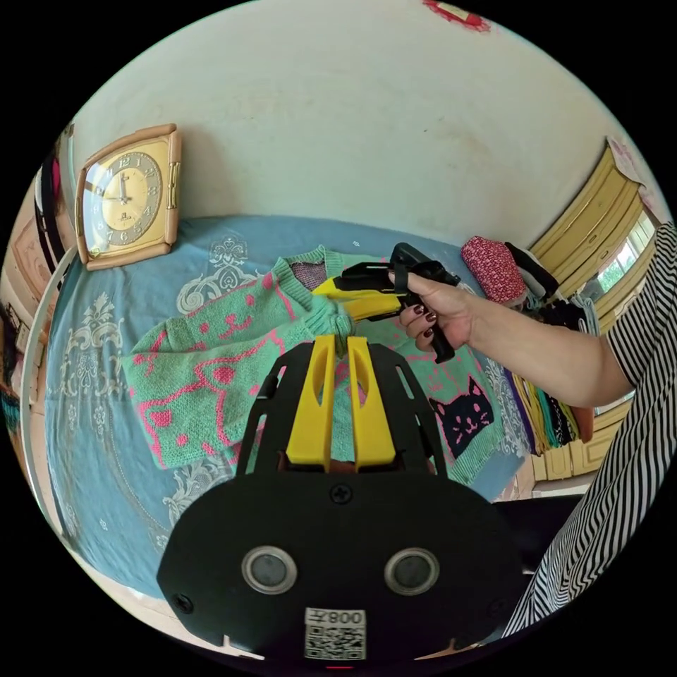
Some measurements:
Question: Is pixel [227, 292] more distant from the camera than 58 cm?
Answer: no

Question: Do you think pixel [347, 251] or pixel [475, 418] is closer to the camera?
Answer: pixel [475, 418]

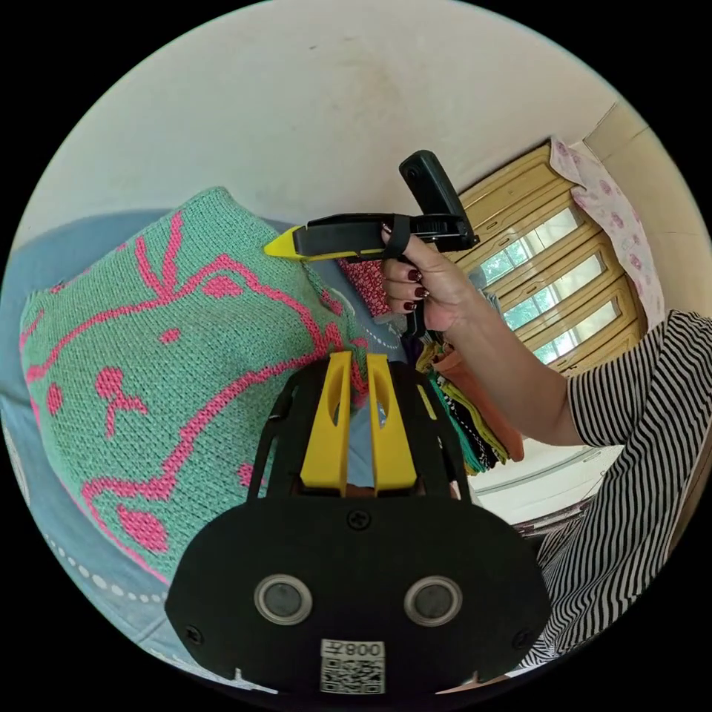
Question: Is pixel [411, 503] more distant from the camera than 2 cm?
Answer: yes

